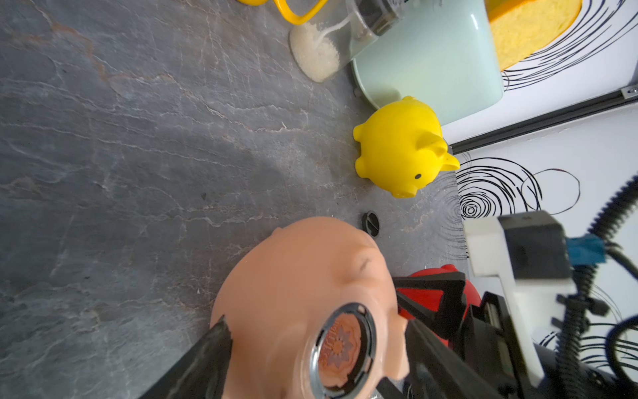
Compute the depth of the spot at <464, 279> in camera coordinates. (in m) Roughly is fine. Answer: The z-distance from the camera to the spot at <464, 279> is 0.21 metres.
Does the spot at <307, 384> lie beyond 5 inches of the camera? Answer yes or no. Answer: No.
